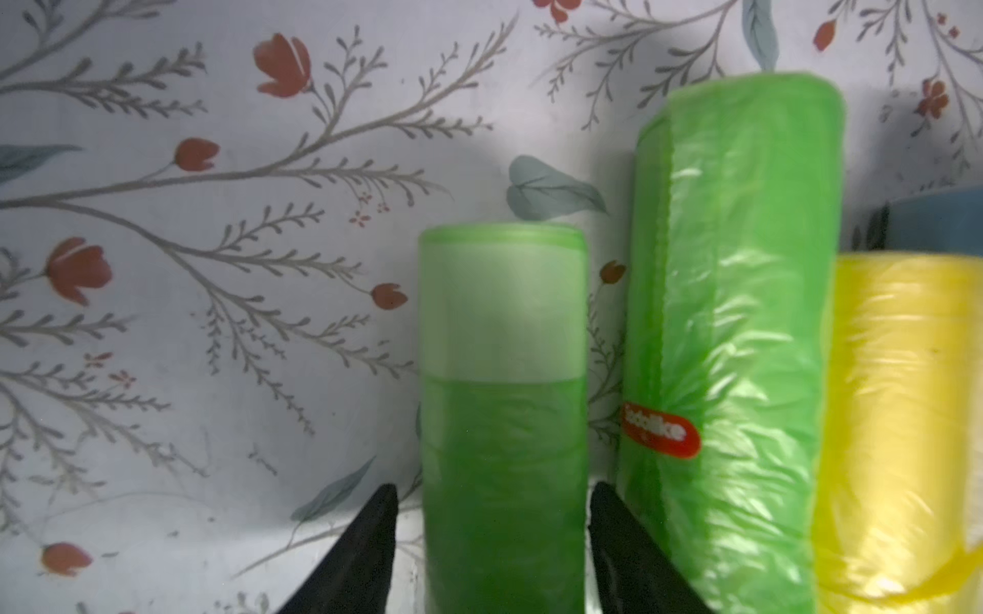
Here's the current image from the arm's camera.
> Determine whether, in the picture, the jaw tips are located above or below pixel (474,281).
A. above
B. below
B. below
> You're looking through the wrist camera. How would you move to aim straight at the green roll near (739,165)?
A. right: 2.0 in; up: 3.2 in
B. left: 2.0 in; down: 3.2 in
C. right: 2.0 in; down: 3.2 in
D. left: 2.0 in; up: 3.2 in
A. right: 2.0 in; up: 3.2 in
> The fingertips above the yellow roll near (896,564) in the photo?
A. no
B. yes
B. yes
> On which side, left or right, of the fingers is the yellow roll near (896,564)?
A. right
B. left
A. right
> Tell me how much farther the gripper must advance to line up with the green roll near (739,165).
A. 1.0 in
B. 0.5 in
B. 0.5 in
